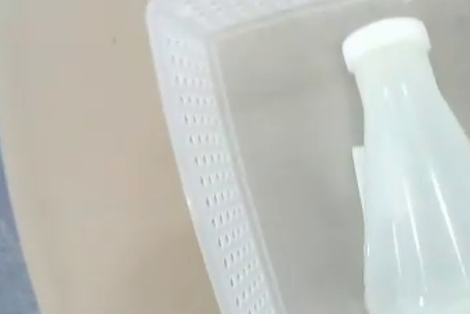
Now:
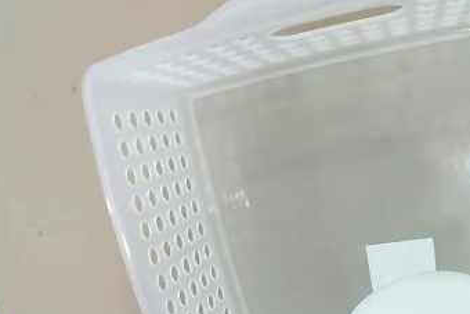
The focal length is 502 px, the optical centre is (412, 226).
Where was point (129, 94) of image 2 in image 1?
[175, 24]
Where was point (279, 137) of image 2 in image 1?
[283, 67]
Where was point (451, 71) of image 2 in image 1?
[411, 14]
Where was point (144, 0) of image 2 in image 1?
out of view
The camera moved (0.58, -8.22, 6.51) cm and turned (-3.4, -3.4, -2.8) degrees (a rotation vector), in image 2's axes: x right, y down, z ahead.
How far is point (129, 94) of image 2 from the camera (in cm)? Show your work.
In image 1: (175, 24)
Lens distortion: too large to triangulate
Estimated depth: about 19.0 cm
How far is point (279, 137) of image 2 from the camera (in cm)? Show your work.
In image 1: (283, 67)
Lens distortion: too large to triangulate
Estimated depth: about 24.6 cm
